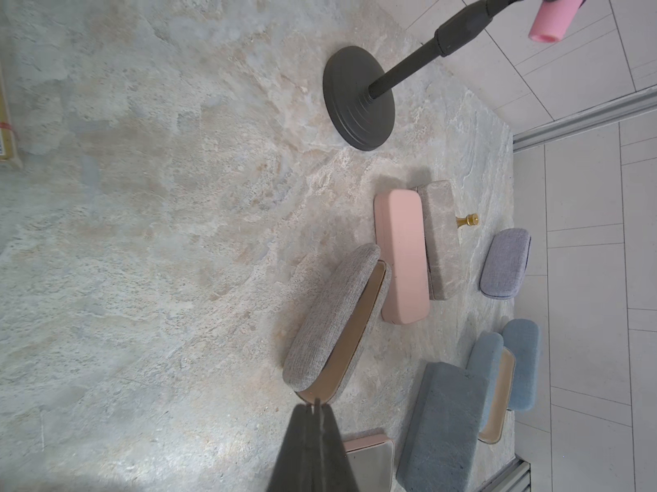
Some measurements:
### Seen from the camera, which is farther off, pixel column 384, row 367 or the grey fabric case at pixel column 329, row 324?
That's pixel column 384, row 367.

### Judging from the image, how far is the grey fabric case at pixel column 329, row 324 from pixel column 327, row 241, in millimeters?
I get 102 millimetres.

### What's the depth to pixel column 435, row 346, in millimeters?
Pixel column 435, row 346 sits about 433 millimetres away.

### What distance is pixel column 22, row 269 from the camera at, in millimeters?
I'd estimate 162 millimetres.

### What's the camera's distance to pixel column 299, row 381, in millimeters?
Roughly 222 millimetres from the viewpoint.

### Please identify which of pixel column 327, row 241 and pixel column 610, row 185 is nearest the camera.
Pixel column 327, row 241 is closer to the camera.

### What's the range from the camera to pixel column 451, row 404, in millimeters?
About 362 millimetres from the camera.

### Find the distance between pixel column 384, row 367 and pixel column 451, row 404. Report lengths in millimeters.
It's about 100 millimetres.

